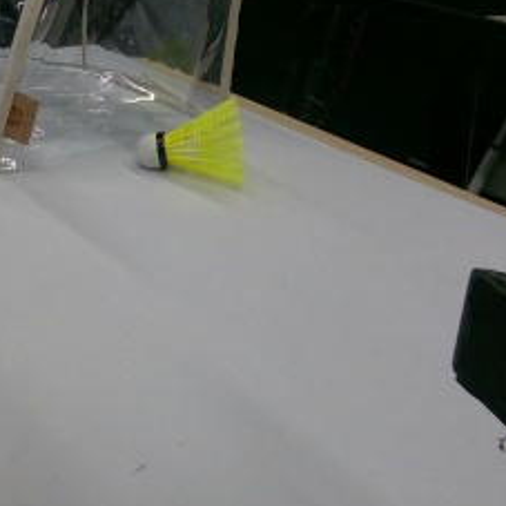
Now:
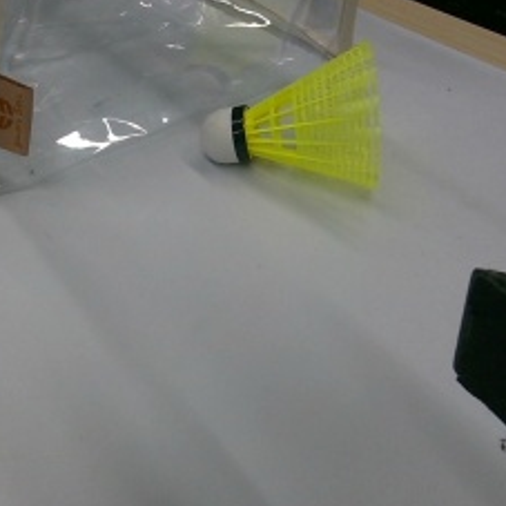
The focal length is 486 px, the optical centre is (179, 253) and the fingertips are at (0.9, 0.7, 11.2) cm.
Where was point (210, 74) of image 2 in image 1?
[135, 124]
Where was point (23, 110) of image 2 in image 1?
[30, 114]
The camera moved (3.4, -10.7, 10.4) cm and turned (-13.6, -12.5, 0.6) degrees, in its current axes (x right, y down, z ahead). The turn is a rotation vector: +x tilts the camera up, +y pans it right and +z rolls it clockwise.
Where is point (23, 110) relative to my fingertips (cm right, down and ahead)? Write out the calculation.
In image 1: (30, 114)
Lens distortion: small
Corrected for the turn = (30, 114) rotated by (13.6, 12.5, -0.6) degrees = (130, -12)
Disparity in y = -12 − 110 = -122 px
Pixels from centre = -12 − 253 = -265 px
Depth = (focal length × move down − pixels from centre × move ahead) / disparity = (486 × (-10.7) − (-265) × 10.4) / (-122) = (-5200.2 − (-2756)) / (-122) = -2444.2 / (-122) = 20.0 cm
Right of the camera = (x − centre x) × depth / focal length = (23 − 179) × 20.0 / 486 = -6.4 cm
Down from the camera = (y − centre y) × depth / focal length = (110 − 253) × 20.0 / 486 = -5.9 cm
From the fingertips = (right, down, depth) − fingertips = (-6.4, -5.9, 20.0) − (0.9, 0.7, 11.2) = (-7.3, -6.6, 8.8) cm
Between the fingers? no
